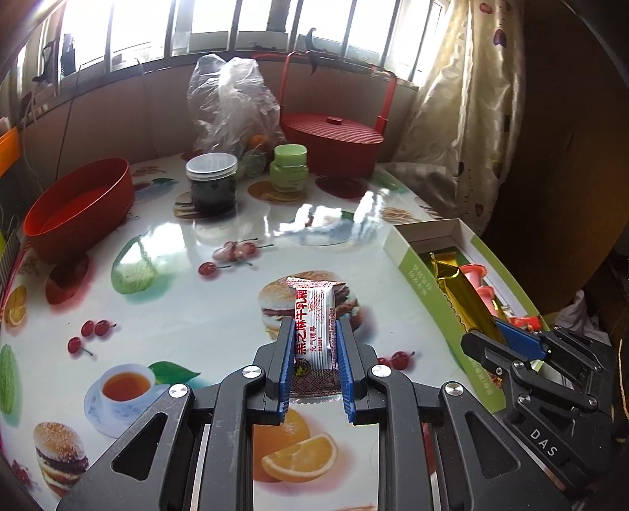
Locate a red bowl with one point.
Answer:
(79, 208)

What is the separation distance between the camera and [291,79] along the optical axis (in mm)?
427

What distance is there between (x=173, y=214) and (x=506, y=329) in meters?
0.378

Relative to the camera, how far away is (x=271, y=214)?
0.311 metres

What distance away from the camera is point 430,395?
0.067m

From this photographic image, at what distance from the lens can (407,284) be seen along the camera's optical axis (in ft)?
0.859

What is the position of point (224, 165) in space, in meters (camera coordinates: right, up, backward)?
(-0.112, 0.125, -0.275)

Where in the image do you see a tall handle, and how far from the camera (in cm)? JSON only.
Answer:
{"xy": [383, 116], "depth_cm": 44.1}

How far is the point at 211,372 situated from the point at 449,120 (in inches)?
33.25

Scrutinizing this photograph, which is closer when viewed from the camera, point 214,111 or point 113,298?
point 113,298

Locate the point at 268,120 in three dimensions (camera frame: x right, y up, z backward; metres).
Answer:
(-0.074, 0.240, -0.347)

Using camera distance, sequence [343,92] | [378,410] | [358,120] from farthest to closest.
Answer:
[358,120] > [343,92] > [378,410]

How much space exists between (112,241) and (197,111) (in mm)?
261

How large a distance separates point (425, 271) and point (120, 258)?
34.5 centimetres

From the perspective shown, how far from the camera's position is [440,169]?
1.965 feet

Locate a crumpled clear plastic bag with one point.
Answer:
(232, 106)

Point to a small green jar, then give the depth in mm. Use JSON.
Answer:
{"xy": [290, 167], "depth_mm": 329}

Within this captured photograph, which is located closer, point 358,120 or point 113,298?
point 113,298

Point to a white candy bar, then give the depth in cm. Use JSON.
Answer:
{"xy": [315, 334], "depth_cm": 11.2}

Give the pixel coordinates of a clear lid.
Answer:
(212,164)

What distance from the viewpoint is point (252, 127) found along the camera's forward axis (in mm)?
342

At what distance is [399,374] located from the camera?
0.075 metres

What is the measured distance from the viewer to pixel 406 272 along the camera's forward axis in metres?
0.264
